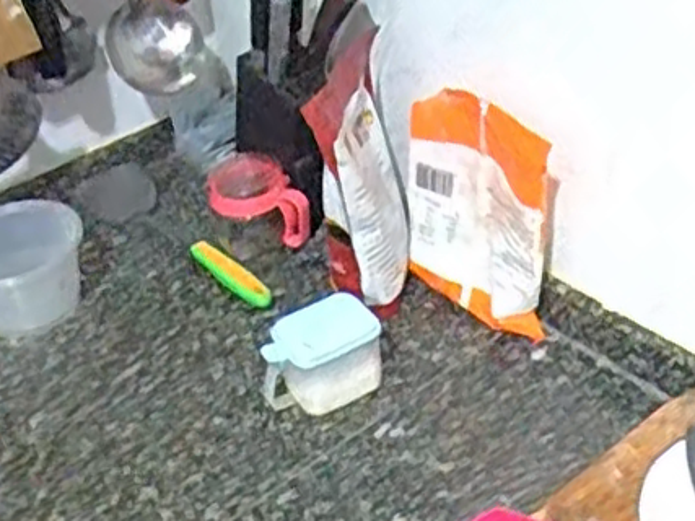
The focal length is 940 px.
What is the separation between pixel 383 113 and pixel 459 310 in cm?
20.3

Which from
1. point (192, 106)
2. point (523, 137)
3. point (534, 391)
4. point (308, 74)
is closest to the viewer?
point (523, 137)

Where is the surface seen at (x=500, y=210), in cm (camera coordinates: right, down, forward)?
(13.2, -4.3, 81.5)

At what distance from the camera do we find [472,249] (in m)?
0.870

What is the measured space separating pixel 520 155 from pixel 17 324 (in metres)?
0.556

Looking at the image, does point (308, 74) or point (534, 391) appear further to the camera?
point (308, 74)

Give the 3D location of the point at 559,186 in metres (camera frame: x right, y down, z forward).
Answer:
(0.183, -0.064, 0.820)

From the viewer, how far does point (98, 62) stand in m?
0.992

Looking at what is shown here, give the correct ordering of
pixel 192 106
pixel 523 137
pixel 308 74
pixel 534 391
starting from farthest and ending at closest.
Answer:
pixel 192 106, pixel 308 74, pixel 534 391, pixel 523 137

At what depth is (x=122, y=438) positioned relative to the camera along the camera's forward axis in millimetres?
843

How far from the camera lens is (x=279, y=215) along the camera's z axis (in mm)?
969

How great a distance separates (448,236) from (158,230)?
37.8 centimetres

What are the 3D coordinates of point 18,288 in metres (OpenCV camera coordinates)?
(-0.339, 0.029, 0.955)

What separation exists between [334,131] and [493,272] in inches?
8.04

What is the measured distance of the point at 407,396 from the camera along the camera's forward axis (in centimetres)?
83.6

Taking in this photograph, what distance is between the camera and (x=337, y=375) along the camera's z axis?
82.1cm

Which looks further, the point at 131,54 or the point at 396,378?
the point at 131,54

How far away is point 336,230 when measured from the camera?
857 mm

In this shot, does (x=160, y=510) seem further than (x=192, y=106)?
No

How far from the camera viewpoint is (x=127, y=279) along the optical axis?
40.10 inches

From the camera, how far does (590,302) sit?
2.730 ft

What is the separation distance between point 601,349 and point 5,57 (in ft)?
2.036

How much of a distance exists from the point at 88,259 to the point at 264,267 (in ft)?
0.696
